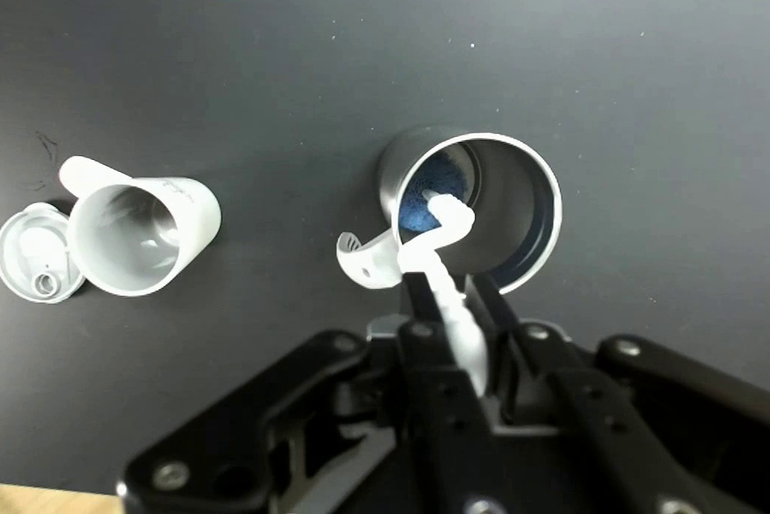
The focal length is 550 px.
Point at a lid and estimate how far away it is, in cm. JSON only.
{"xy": [39, 273], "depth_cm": 51.5}
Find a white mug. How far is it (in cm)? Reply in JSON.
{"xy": [145, 219], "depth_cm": 49.8}
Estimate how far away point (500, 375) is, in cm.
13.7
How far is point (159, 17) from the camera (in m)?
0.48
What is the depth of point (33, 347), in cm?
55.0
